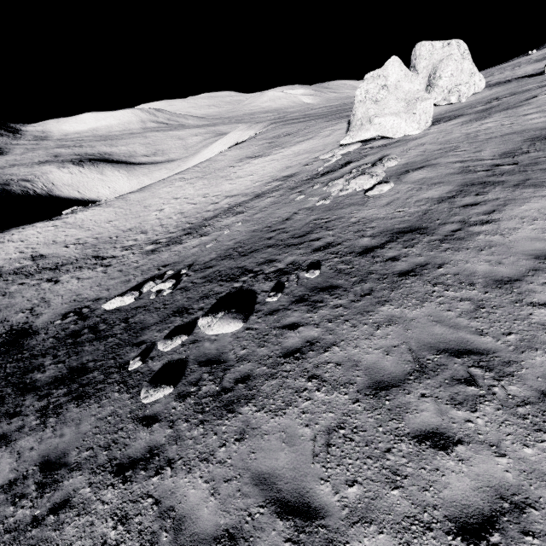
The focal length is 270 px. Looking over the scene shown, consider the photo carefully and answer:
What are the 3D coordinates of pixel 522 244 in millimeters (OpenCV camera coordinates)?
(6816, -781, 7457)

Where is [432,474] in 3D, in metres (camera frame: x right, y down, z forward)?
(2.25, 2.86, 3.87)

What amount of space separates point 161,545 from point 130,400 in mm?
3927

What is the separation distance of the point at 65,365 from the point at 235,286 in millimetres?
7274

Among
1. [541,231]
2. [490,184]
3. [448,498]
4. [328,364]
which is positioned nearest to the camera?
[448,498]

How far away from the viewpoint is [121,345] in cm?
1050

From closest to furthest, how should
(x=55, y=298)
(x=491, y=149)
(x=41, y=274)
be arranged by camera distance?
1. (x=491, y=149)
2. (x=55, y=298)
3. (x=41, y=274)

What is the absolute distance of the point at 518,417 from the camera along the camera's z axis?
13.5 ft

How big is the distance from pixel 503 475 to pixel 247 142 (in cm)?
5592

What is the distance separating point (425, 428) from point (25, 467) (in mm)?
8933

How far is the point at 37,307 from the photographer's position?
64.8 feet

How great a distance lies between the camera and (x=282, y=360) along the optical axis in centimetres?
667

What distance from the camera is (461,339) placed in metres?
5.57

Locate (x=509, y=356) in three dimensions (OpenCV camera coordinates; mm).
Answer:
(4312, 1515, 4973)

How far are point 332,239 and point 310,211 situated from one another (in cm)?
494

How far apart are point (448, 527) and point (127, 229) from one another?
120 feet

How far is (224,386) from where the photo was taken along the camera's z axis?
21.5ft

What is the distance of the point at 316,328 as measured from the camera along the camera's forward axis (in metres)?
7.30

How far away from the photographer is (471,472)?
3756 millimetres

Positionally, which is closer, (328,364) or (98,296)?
(328,364)

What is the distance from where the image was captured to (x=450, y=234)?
29.5 ft

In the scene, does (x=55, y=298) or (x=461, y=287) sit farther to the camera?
(x=55, y=298)

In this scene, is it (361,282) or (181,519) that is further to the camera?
(361,282)
